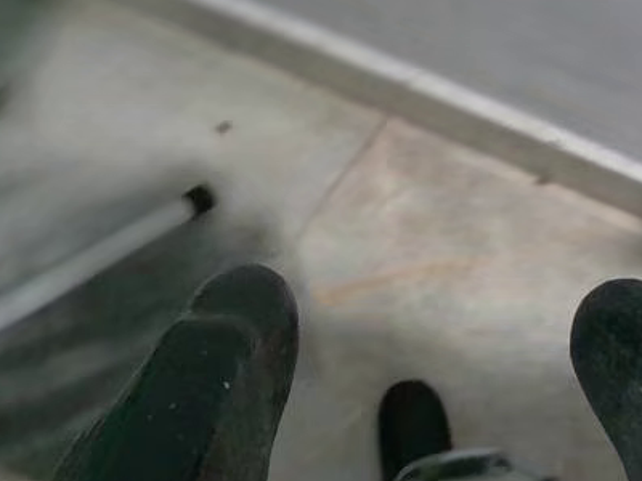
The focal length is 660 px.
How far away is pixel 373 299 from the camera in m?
0.678

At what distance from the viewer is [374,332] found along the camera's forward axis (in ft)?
2.202

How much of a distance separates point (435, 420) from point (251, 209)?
11.76 inches

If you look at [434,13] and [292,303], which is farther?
[434,13]

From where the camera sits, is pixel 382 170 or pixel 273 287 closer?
pixel 273 287

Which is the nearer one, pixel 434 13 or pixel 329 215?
pixel 434 13

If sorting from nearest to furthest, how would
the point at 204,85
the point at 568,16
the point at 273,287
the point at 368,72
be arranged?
the point at 273,287 → the point at 568,16 → the point at 368,72 → the point at 204,85

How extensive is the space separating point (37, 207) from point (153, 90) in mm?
211

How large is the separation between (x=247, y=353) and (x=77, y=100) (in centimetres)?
87.5

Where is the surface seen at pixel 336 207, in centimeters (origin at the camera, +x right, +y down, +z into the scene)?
(1.7, -3.5, 70.2)

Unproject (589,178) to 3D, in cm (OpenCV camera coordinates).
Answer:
(26.9, -6.2, 62.7)

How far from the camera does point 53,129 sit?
0.875m

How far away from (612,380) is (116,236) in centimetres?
74.2

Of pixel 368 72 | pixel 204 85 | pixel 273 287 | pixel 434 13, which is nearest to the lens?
pixel 273 287

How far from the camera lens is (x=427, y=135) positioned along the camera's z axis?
698 millimetres

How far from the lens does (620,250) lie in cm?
64.4

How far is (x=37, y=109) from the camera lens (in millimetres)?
885

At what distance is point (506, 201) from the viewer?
67.2 cm

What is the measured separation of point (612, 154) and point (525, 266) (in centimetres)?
14.5

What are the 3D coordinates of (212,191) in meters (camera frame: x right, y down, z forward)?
(-0.118, -0.054, 0.738)

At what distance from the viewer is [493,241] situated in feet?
2.192

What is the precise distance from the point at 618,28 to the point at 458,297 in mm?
322

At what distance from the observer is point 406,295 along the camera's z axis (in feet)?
2.209
